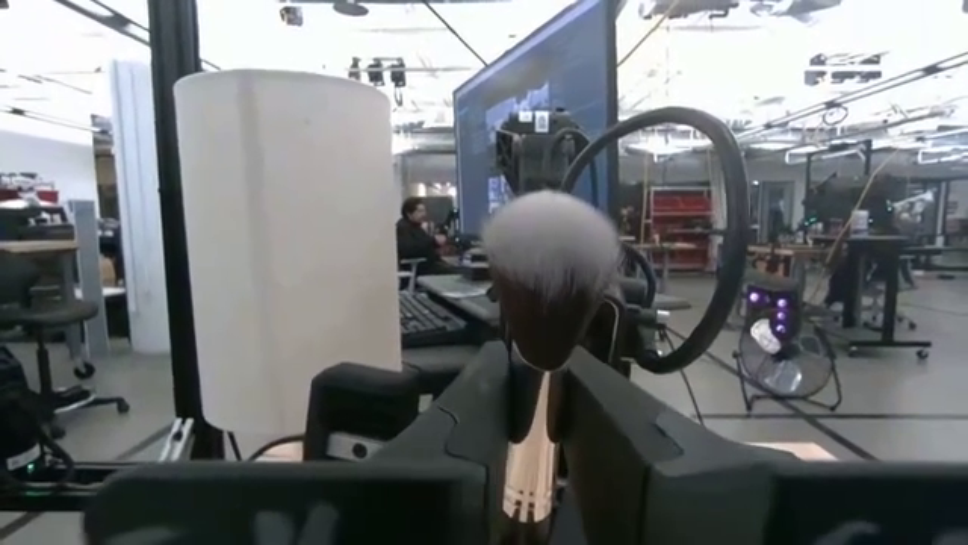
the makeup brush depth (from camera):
87 mm
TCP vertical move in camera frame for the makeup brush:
Up
